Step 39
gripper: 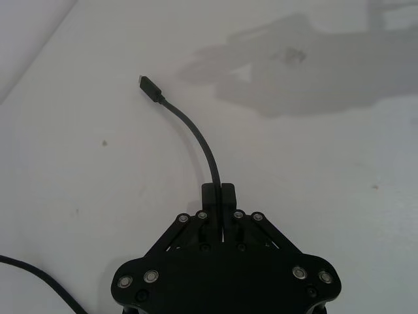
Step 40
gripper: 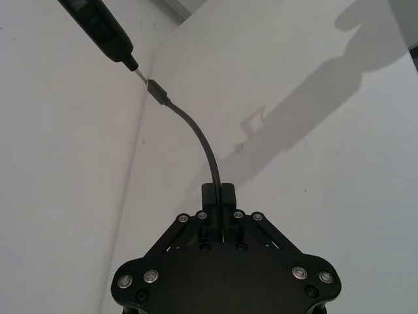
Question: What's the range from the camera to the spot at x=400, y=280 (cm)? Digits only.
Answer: 19.6

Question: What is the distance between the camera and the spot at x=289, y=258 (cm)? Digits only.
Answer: 11.4

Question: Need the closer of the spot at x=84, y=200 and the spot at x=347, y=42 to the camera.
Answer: spot at x=347, y=42

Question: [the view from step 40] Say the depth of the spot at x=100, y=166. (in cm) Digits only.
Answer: 58.3

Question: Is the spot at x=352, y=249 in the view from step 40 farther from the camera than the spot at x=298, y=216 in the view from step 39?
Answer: yes

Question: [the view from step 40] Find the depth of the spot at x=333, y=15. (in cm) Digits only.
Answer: 37.2

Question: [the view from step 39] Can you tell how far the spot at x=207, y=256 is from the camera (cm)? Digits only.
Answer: 11.1

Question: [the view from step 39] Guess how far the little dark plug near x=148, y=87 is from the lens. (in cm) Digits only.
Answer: 24.7

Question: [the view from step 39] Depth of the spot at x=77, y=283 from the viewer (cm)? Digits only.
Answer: 20.3

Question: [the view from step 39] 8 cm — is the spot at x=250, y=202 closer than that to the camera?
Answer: no

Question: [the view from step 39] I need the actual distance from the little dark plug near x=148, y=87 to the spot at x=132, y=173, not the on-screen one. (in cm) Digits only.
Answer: 8.4

